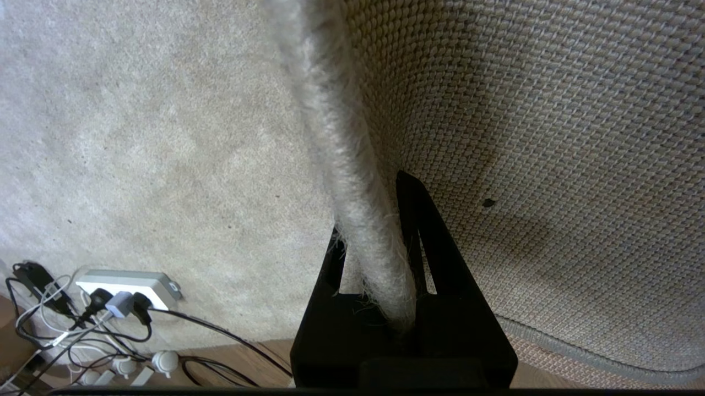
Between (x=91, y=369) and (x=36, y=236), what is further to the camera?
(x=91, y=369)

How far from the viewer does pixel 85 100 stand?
15.21 inches

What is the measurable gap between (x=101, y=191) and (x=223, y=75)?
1.002ft

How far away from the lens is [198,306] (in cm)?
60.2

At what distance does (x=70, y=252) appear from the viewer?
2.102 ft

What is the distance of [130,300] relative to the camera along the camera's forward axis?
567 mm

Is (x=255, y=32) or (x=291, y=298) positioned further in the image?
(x=291, y=298)

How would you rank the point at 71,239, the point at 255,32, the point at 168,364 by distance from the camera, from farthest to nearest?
the point at 168,364, the point at 71,239, the point at 255,32

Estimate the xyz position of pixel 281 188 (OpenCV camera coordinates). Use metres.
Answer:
(-0.071, -0.019, 0.372)

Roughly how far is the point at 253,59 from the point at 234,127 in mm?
74

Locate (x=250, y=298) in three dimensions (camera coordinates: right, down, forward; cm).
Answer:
(-14.6, 13.6, 52.7)

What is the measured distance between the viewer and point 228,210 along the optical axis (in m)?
0.42

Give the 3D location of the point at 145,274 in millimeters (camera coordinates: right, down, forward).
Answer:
(-333, 111, 579)

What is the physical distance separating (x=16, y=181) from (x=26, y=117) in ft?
0.56

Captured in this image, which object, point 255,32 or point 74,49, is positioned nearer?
point 255,32

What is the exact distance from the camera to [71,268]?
0.68 metres

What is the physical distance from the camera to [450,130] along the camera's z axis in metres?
0.14

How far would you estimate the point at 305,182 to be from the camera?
357mm

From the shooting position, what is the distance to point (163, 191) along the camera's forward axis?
0.44m

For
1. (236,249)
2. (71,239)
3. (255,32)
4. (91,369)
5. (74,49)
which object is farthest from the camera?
(91,369)

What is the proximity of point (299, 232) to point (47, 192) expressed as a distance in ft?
1.40

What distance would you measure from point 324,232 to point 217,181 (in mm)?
132

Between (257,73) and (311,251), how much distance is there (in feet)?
0.68
